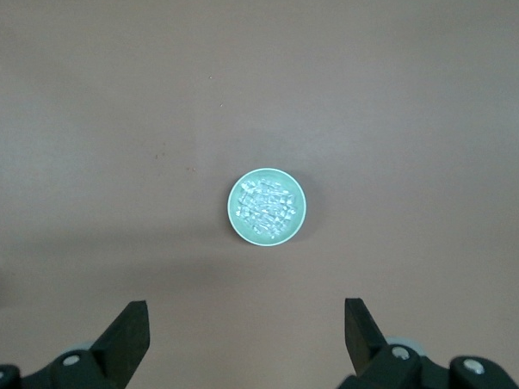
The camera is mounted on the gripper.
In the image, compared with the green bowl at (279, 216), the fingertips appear lower.
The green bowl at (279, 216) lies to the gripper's right.
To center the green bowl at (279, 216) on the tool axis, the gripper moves 1.3 in to the right and 1.9 in down.
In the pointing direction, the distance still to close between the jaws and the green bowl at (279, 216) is 17.1 in.
